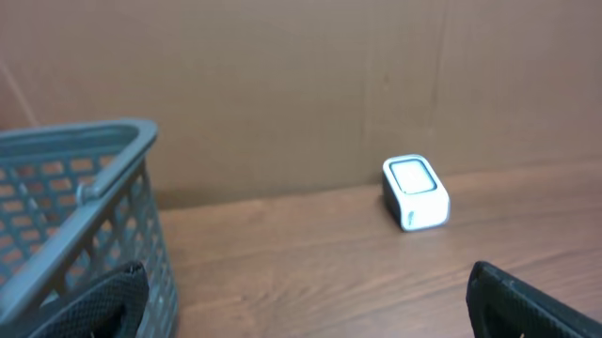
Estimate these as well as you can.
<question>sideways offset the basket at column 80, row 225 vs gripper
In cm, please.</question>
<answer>left 14.1</answer>
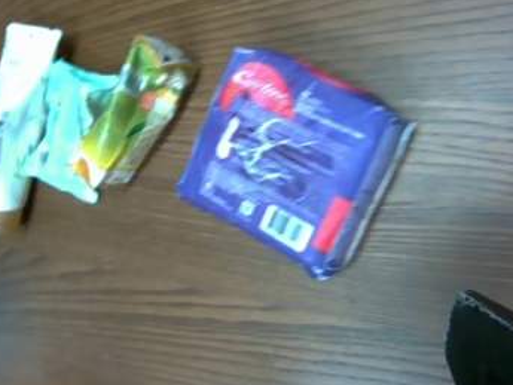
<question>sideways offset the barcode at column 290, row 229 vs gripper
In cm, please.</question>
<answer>right 5.1</answer>
